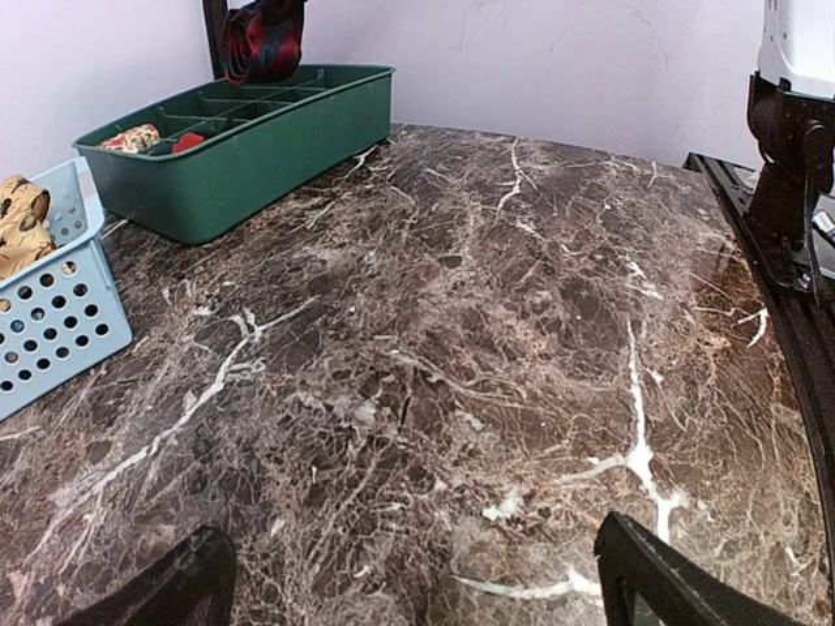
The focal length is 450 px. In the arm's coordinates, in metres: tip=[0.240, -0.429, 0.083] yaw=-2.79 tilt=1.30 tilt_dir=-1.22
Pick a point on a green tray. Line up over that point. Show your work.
Green tray: at (285, 131)
Spot straight below the gripper: (418, 615)
Error right in the picture ≈ -0.105 m
Error up in the picture ≈ 0.330 m
Picture right, in the arm's axes = (cos(yaw), sin(yaw)) = (cos(-2.79), sin(-2.79)) = (-0.939, -0.344)
Picture up, in the arm's axes = (-sin(yaw), cos(yaw)) = (0.344, -0.939)
Move = error right × picture right + error up × picture up = -0.105 × (-0.939, -0.344) + 0.330 × (0.344, -0.939) = (0.212, -0.274) m
Target = tip + move = (0.240, -0.429) + (0.212, -0.274) = (0.452, -0.703) m
Length of the move = √(0.212² + (-0.274)²) = 0.346 m
Lined up before the move (within 0.02 m)? 0.346 ≥ 0.02, so no
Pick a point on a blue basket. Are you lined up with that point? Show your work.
Blue basket: at (61, 312)
Spot straight below the gripper: (418, 615)
Error right in the picture ≈ -0.197 m
Error up in the picture ≈ 0.119 m
Picture right, in the arm's axes = (cos(yaw), sin(yaw)) = (cos(-2.79), sin(-2.79)) = (-0.939, -0.344)
Picture up, in the arm's axes = (-sin(yaw), cos(yaw)) = (0.344, -0.939)
Move = error right × picture right + error up × picture up = -0.197 × (-0.939, -0.344) + 0.119 × (0.344, -0.939) = (0.226, -0.044) m
Target = tip + move = (0.240, -0.429) + (0.226, -0.044) = (0.466, -0.473) m
Length of the move = √(0.226² + (-0.044)²) = 0.230 m
Lined up (within 0.02 m)? 0.230 ≥ 0.02, so no
